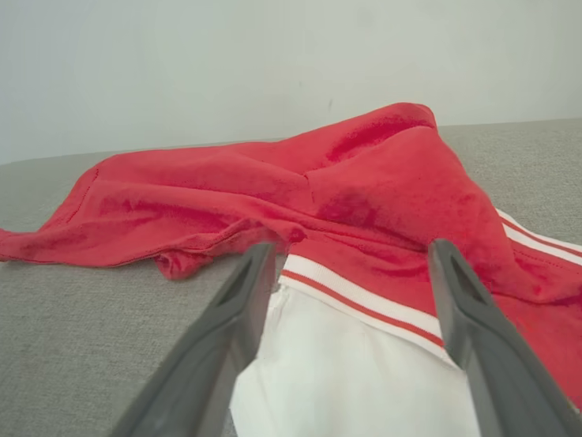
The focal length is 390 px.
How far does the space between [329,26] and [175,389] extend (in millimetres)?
596

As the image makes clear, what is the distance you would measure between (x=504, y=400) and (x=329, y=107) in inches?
23.97

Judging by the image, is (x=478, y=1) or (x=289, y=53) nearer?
(x=478, y=1)

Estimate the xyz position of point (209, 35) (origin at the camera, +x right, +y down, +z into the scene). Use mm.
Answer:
(-118, -276, 628)

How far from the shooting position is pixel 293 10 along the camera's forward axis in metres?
0.576

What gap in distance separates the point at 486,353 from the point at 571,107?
628 millimetres

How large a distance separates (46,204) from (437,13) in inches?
20.78

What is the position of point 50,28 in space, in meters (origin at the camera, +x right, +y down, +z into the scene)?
(-0.375, -0.300, 0.691)

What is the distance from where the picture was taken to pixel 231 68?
643 mm

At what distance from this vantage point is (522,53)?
20.17 inches

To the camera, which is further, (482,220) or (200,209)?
(200,209)

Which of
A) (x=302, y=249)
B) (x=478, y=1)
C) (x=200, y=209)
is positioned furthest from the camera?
(x=478, y=1)

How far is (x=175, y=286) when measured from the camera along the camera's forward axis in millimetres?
265

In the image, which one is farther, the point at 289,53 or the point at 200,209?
the point at 289,53

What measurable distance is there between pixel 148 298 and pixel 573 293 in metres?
0.246

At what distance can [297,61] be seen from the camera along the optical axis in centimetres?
61.0

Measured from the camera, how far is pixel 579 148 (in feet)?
1.041

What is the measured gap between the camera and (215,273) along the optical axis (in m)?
0.266

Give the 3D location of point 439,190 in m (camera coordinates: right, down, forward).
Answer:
(0.080, -0.016, 0.200)

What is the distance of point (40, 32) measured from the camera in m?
0.698

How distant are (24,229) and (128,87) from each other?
396mm

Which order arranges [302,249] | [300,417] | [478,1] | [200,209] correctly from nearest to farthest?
[300,417] → [302,249] → [200,209] → [478,1]

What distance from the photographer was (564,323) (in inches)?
6.29
